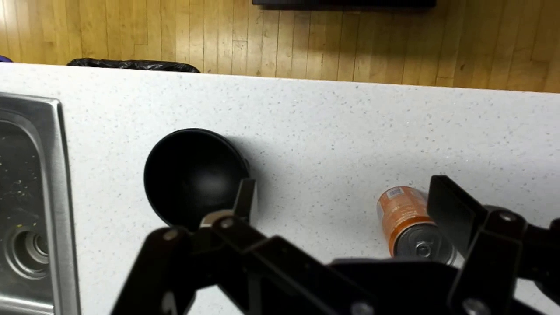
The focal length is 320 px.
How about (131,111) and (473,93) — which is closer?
(473,93)

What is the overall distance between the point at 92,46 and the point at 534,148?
1545mm

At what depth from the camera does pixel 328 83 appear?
37.4 cm

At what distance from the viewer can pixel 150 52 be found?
1321 millimetres

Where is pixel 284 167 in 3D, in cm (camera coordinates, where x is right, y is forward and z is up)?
(0.3, 39.9, -1.2)

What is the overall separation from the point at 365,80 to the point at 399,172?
36.09 inches

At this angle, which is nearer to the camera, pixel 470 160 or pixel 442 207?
pixel 442 207

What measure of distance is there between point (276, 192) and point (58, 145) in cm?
29.9

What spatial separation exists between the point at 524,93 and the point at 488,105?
37 millimetres

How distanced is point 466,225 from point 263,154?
0.289 m

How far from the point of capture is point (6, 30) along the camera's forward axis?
1.412 meters

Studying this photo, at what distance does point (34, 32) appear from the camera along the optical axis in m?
1.391

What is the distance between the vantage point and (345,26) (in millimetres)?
1194

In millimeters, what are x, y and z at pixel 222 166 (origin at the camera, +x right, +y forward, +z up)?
(-71, 386, -9)

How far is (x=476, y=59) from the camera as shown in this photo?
1.160 m

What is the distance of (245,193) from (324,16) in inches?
47.32

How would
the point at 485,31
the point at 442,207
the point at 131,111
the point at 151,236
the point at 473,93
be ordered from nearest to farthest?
the point at 151,236, the point at 442,207, the point at 473,93, the point at 131,111, the point at 485,31

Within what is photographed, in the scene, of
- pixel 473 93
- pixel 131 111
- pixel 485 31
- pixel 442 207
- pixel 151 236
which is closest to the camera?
pixel 151 236

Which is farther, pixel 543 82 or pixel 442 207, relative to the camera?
pixel 543 82

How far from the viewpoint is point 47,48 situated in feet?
4.567

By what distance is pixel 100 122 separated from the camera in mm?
420

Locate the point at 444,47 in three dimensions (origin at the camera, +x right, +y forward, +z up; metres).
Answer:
(0.588, 1.164, 0.404)

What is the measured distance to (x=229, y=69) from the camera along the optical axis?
1286 mm
